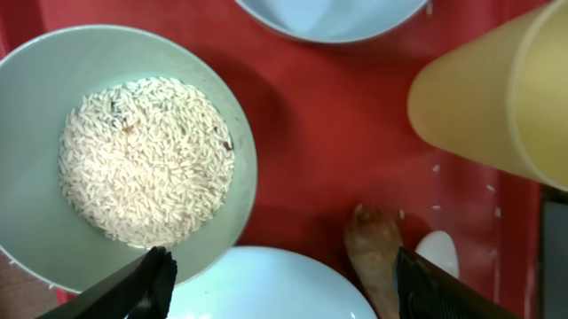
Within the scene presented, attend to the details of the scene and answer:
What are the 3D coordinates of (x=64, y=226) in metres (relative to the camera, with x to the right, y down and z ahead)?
(-0.115, 0.035, 0.149)

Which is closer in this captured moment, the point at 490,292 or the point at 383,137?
the point at 383,137

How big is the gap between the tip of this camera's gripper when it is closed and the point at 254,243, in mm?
95

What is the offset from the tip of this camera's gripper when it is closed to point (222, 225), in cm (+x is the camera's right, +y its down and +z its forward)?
(-3.2, 0.1, 6.0)

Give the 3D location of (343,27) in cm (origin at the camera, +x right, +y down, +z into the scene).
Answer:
(3.5, -7.8, 16.8)

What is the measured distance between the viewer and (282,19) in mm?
165

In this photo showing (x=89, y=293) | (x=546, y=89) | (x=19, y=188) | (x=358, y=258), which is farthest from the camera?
(x=358, y=258)

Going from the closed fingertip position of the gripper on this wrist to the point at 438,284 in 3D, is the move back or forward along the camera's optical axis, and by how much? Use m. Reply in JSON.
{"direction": "back", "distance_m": 0.028}

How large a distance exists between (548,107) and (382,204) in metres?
0.108

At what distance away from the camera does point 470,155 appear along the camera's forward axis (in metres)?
0.139

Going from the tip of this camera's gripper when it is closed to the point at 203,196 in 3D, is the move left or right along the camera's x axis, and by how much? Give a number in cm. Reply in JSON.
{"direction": "left", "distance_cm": 4.6}

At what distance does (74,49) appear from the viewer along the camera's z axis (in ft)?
0.396

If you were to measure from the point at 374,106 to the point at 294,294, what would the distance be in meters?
0.134

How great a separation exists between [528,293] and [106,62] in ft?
0.993

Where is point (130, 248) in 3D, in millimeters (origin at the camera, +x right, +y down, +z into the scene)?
(-87, 50, 163)

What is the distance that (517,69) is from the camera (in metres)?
0.098

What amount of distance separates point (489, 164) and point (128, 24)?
0.197 m

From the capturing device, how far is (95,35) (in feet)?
0.377

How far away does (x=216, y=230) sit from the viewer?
15.6 centimetres

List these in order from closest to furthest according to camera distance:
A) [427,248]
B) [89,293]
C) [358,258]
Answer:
[89,293] < [358,258] < [427,248]

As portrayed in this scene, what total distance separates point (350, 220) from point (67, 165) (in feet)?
0.538

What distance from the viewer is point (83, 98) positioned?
0.492 ft

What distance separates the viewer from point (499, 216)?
7.99 inches

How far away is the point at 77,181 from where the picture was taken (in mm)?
159

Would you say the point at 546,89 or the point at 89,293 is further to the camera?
the point at 546,89

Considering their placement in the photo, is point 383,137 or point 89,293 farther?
point 383,137

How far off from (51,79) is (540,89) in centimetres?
19.6
